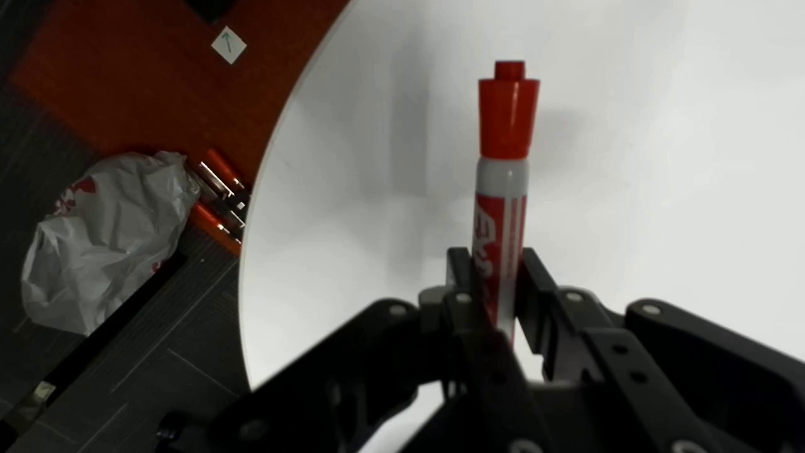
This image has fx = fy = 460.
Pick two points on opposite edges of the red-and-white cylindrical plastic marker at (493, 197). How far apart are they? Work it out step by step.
True size ~ 1.6 cm
Edges: (475, 196), (526, 201)
Size in pixels = sqrt((526 - 475)**2 + (201 - 196)**2) = 51 px
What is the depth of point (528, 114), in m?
0.135
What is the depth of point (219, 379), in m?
1.255
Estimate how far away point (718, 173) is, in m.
0.248
